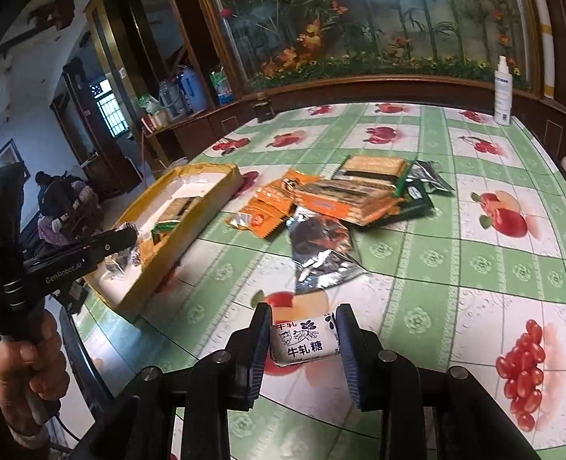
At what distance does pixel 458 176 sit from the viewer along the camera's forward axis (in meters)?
0.271

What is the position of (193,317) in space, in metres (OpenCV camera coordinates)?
(-0.095, 0.089, 0.233)

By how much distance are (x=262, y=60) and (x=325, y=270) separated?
155.3cm

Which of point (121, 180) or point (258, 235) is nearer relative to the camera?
point (258, 235)

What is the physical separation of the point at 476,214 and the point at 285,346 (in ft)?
0.836

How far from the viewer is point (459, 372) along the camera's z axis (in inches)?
2.20

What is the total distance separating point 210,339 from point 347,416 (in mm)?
141

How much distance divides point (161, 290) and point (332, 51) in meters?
1.393

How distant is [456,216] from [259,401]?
26.9 cm

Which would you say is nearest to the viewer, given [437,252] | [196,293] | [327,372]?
[327,372]

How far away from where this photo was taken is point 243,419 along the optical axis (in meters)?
0.144

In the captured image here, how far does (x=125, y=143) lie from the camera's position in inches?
141.24

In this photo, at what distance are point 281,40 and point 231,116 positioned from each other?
615mm

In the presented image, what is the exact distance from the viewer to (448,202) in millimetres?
243

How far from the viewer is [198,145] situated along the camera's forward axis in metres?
1.687

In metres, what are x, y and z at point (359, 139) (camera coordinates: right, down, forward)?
(0.142, -0.175, 0.428)

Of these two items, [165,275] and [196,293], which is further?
[165,275]

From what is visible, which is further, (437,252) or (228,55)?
(228,55)

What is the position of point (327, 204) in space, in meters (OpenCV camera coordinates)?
(0.045, -0.026, 0.247)

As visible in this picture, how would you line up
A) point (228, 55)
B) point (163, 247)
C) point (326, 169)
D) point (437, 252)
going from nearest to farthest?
point (437, 252), point (163, 247), point (326, 169), point (228, 55)

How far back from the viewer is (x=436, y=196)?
0.844 ft

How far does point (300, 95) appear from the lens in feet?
4.177

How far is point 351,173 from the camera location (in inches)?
11.41
